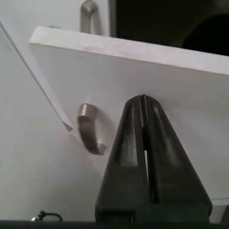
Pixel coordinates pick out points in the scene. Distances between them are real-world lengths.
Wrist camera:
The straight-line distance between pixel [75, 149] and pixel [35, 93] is 13 inches.
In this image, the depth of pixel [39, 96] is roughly 37 inches.
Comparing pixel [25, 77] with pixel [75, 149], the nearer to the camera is pixel [75, 149].
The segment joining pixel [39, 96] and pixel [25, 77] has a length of 5 inches.
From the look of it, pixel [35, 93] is 37 inches from the camera.
